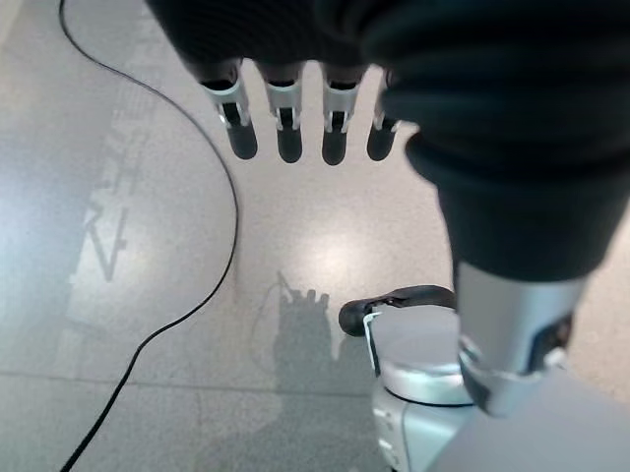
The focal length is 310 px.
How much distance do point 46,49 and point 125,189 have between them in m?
0.429

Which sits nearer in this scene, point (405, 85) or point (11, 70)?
point (405, 85)

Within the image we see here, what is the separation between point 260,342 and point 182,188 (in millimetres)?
328

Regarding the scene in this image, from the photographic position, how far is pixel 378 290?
53.3 cm

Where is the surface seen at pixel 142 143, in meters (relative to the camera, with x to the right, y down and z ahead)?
(-0.358, -0.222, 0.612)

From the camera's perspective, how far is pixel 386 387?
23.0cm

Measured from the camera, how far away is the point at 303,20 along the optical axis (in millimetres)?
71

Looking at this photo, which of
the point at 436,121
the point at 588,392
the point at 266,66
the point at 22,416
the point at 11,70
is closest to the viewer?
the point at 436,121

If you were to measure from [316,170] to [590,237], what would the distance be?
56.2cm

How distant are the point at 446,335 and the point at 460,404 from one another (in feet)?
0.191

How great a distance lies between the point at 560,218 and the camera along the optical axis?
0.193 feet

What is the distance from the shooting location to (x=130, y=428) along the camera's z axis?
1.570 feet

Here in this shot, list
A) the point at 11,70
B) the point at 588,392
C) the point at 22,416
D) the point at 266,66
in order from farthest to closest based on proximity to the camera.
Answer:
1. the point at 11,70
2. the point at 22,416
3. the point at 588,392
4. the point at 266,66

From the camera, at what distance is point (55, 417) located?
484 mm

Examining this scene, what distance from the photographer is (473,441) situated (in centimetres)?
16.9

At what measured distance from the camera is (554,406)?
0.164 metres

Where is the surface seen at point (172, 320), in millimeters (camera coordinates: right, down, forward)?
(-253, 113, 521)

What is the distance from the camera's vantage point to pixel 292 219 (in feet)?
1.861

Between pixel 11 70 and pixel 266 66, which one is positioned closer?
pixel 266 66

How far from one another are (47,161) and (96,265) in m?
0.257

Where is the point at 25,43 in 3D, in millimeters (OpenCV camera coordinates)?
(-683, -485, 685)

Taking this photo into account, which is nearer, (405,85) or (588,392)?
(405,85)

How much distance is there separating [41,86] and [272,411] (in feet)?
2.713
